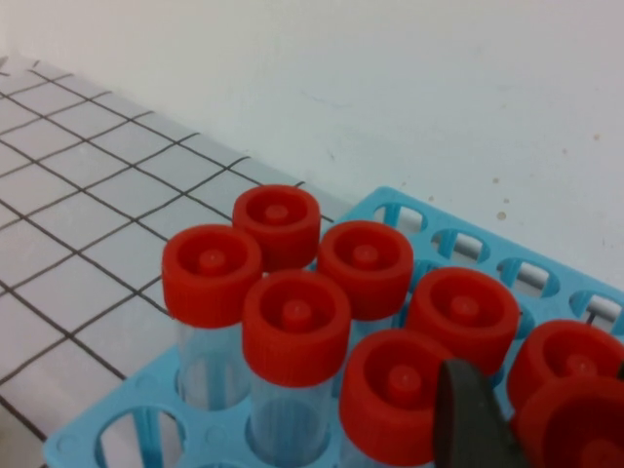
Depth comparison between pixel x=311, y=225 and pixel x=387, y=182: which is farther?
[A] pixel x=311, y=225
[B] pixel x=387, y=182
B
Is pixel x=417, y=166 nearer to the point the photo was taken from than pixel x=513, y=450?
[A] Yes
[B] No
B
What's the distance from my viewpoint to pixel x=505, y=187?
[A] 118 cm
[B] 59 cm
[C] 30 cm
[D] 15 cm
C
Judging from the image, how far is pixel x=311, y=225 from pixel x=505, y=187?
[A] 7 cm
[B] 16 cm
[C] 2 cm
[D] 3 cm
B
Judging from the image, how far is pixel x=387, y=182 from pixel x=174, y=248?
[A] 42 cm
[B] 21 cm
B
How far away does pixel x=226, y=214 sit from the point where this was shot?
[A] 20 cm
[B] 35 cm
B
What's the distance to pixel x=174, y=248 from the camera position?
[A] 8 cm
[B] 4 cm
[C] 15 cm
C
